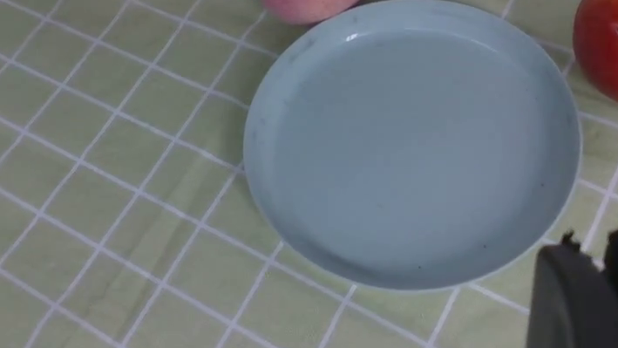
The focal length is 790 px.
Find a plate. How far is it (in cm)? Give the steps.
Location: (414, 148)
Opposite edges: (244, 136), (581, 153)
Size in the image = √((581 − 244)² + (153 − 136)²) = 337 px
Real size ≈ 18.8 cm
Distance from the camera = focal length × real size / size in the image = 790 × 18.8 / 337 = 44.1 cm
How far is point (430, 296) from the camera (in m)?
0.415
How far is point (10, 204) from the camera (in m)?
0.496
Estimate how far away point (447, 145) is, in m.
0.455
